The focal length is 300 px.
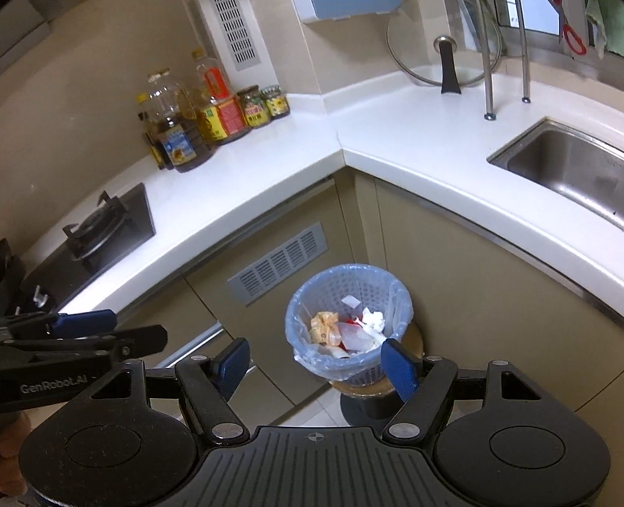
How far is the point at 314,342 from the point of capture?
2.048ft

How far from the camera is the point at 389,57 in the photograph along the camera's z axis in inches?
29.27

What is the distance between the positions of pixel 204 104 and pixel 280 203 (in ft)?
1.44

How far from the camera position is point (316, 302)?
66.9cm

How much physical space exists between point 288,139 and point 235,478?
0.70 m

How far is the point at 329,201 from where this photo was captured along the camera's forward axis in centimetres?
62.2

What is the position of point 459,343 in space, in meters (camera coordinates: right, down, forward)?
(0.327, 0.194, 0.585)

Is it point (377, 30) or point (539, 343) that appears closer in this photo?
point (539, 343)

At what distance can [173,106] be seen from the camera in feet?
2.08

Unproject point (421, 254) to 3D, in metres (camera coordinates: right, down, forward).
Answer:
(0.213, 0.000, 0.560)

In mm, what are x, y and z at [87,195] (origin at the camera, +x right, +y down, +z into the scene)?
(-755, -208, 790)

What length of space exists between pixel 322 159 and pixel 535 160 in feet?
1.53

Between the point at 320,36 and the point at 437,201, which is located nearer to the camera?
the point at 437,201

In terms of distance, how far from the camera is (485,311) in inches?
18.15

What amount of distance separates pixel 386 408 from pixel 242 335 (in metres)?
0.57

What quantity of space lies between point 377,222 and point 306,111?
40.2cm

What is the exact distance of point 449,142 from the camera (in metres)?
0.48

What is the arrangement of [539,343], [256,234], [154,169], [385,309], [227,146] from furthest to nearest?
[154,169] → [227,146] → [385,309] → [256,234] → [539,343]

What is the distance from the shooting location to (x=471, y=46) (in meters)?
0.68

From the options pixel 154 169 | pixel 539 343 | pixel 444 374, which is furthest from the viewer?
pixel 154 169

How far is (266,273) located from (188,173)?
0.35 metres

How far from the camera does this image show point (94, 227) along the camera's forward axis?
0.59 m

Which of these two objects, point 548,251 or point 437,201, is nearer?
point 548,251
